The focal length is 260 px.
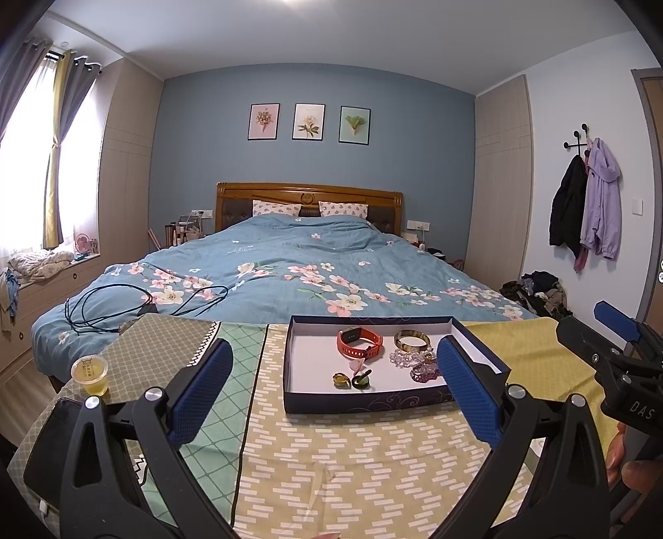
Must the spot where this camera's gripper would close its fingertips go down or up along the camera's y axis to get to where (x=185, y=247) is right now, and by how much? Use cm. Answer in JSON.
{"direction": "up", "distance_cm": 14.2}

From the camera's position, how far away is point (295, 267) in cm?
92.2

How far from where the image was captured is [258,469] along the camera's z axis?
161 mm

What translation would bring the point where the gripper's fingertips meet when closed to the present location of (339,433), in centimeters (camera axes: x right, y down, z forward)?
(0.6, 13.2, 8.6)

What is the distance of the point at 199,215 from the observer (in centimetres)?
231.8

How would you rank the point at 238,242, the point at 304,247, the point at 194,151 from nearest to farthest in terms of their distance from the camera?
the point at 304,247 → the point at 238,242 → the point at 194,151

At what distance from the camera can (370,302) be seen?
29.33 inches

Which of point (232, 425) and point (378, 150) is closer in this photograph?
point (232, 425)

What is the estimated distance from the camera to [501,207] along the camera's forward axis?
1982 millimetres

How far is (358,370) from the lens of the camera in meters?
0.320

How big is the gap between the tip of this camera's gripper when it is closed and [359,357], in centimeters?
23.9

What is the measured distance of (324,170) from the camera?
2323mm

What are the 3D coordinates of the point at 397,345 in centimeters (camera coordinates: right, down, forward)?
(10.1, 12.6, 38.8)

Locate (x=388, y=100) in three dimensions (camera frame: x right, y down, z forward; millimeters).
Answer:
(555, -1700, 2167)

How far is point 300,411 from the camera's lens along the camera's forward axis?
0.786 ft

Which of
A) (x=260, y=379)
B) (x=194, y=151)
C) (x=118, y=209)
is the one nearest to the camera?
(x=260, y=379)

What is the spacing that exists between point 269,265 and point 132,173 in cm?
223.2

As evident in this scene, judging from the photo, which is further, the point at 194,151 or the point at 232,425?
the point at 194,151

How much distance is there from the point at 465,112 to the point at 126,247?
12.767ft

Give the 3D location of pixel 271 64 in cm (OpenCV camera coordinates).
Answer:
(-66.3, -212.4, 198.4)

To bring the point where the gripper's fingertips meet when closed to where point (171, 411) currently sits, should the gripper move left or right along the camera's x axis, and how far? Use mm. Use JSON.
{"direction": "left", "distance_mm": 48}

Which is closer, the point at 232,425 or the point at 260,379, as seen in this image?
the point at 232,425

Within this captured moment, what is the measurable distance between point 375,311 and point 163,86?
328.7 centimetres

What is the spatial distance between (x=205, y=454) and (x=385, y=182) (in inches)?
99.06

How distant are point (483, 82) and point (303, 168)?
2.147 m

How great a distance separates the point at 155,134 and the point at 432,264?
3.046 metres

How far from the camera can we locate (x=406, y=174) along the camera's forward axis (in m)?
2.375
